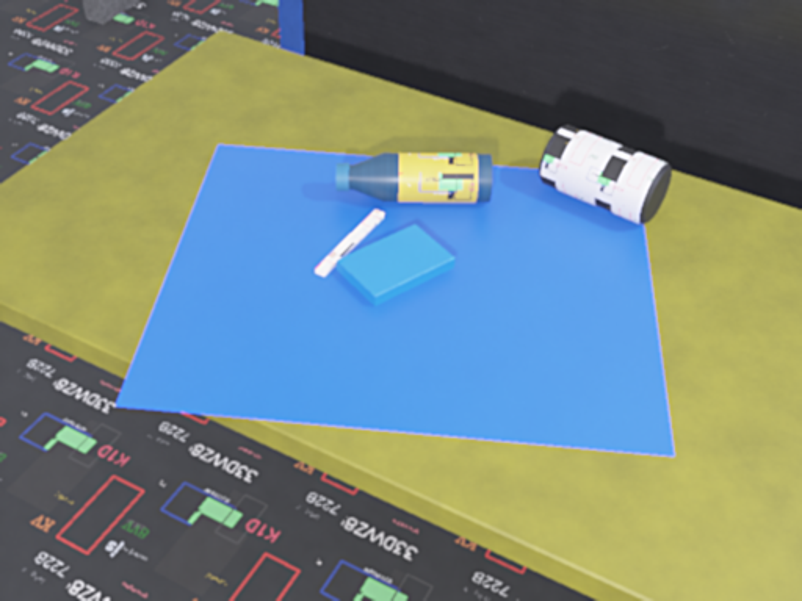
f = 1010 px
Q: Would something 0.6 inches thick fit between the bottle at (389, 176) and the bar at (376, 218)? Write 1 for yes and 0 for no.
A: 0
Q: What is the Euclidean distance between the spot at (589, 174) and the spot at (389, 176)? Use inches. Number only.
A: 8.0
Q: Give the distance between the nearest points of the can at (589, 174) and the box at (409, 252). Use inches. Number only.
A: 5.8
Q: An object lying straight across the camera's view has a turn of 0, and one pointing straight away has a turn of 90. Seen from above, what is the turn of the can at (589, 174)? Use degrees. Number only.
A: 35
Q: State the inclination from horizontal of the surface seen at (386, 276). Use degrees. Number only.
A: 0
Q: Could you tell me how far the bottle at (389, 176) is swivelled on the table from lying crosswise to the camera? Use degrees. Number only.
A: 1
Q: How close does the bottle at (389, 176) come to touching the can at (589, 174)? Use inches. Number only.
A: 2.1
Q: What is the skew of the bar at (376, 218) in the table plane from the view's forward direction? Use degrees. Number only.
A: 29
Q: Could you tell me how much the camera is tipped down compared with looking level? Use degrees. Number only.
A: 43
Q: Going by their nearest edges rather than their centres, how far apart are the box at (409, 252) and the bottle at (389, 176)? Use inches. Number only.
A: 1.5
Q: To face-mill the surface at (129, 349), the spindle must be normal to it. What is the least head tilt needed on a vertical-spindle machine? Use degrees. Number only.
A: 2
